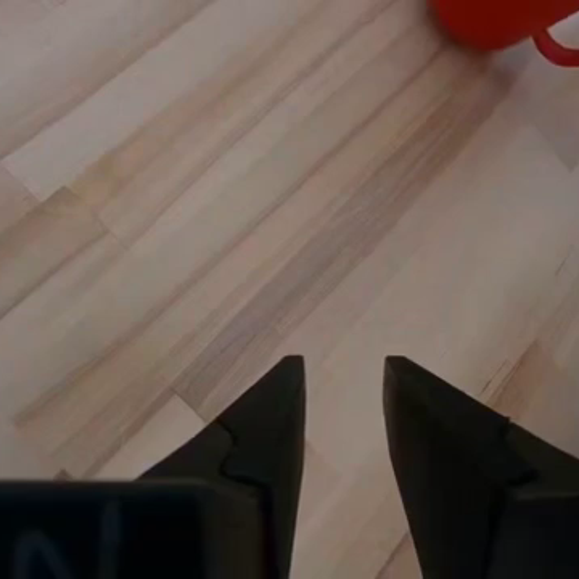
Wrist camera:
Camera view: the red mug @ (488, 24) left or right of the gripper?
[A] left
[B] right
[B]

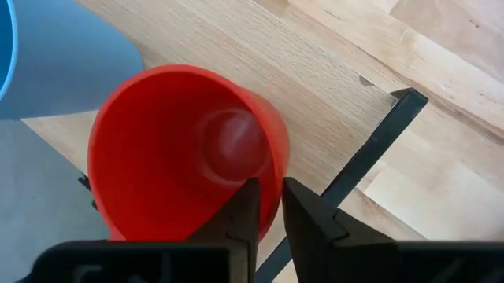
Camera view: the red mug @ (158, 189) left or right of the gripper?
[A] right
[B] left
[B]

